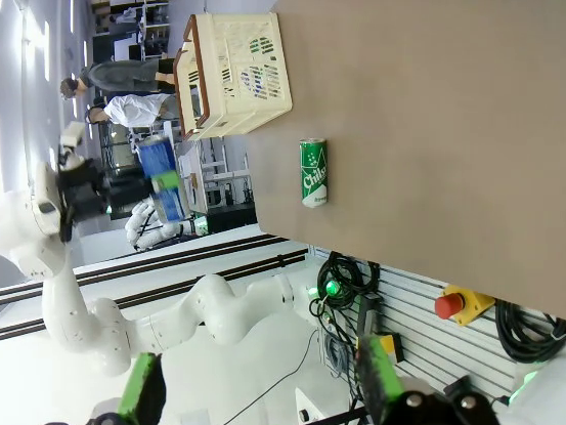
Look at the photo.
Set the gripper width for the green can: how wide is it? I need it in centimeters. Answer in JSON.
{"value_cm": 5.3}
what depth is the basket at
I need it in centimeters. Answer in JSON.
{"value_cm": 74.7}
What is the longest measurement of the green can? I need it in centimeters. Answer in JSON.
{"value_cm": 13.4}
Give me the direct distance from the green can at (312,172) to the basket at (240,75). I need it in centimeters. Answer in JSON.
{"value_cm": 27.7}
